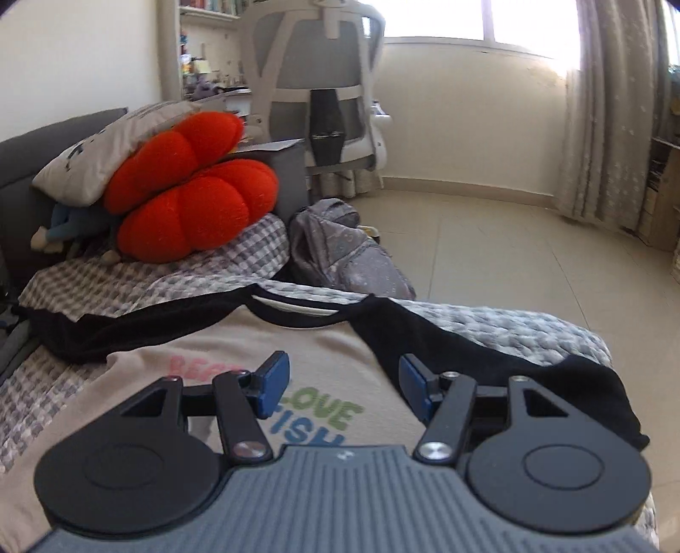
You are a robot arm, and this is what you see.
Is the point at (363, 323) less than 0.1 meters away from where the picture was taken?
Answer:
no
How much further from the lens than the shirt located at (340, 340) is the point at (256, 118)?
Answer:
0.591 meters
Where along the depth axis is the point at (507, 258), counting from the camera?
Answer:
1.274 meters
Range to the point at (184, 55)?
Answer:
1.036 meters
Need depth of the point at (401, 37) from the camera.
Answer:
1.591 meters
